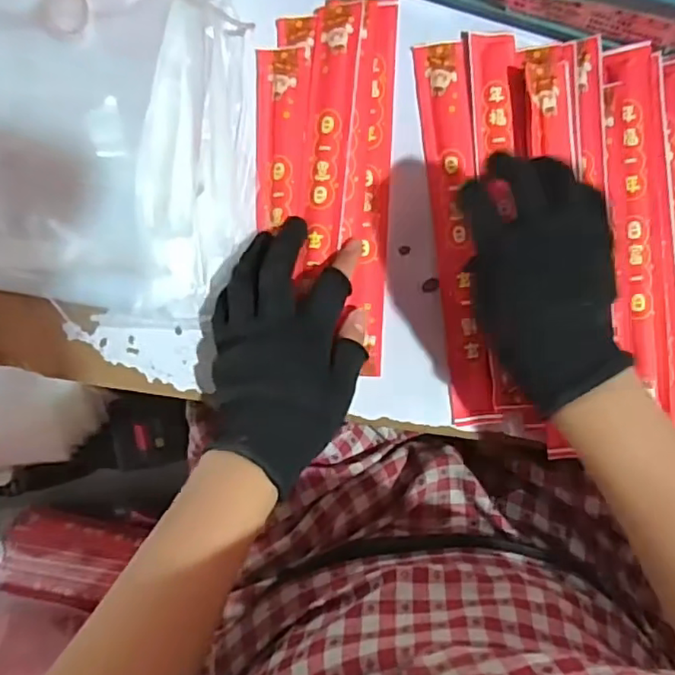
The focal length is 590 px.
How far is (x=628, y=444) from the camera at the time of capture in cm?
30.2

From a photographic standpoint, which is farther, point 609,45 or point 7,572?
point 7,572

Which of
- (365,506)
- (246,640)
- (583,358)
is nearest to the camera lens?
(583,358)

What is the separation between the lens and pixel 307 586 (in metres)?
0.378

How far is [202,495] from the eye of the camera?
1.180ft

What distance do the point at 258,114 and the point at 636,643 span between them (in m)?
0.442

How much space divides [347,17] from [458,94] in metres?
0.097

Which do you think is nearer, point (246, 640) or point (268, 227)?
point (246, 640)

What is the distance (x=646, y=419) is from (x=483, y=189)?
15.6cm

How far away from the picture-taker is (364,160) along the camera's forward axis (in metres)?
0.423

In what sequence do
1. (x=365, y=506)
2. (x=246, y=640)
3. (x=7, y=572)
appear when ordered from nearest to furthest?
(x=246, y=640)
(x=365, y=506)
(x=7, y=572)

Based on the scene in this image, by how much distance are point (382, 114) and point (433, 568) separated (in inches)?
12.34

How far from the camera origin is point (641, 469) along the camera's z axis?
0.298 meters

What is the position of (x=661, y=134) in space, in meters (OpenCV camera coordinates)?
(0.225, -0.141, 0.387)

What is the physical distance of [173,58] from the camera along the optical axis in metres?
0.391

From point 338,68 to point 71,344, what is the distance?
0.898 feet

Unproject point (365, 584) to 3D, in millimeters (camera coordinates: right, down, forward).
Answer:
(18, 155, 364)

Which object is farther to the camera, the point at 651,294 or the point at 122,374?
the point at 122,374

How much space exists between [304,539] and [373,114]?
0.307 metres

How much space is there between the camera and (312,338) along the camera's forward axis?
39.1cm

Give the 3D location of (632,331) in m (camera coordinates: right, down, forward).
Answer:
(0.204, -0.004, 0.385)

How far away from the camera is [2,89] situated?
391 millimetres

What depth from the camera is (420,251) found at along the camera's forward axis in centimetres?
42.2
